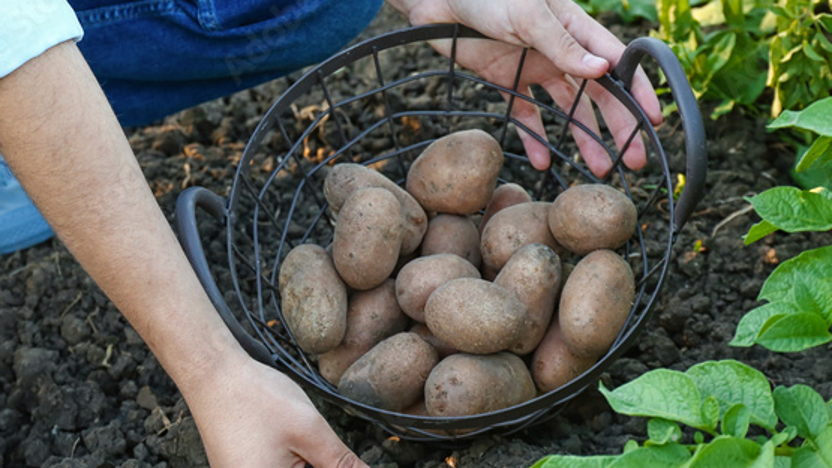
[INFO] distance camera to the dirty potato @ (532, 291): 48in.
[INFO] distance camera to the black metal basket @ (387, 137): 57in.
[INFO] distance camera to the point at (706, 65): 55in.
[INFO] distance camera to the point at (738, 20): 55in.
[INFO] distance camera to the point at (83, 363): 53in.
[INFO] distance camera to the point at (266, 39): 55in.
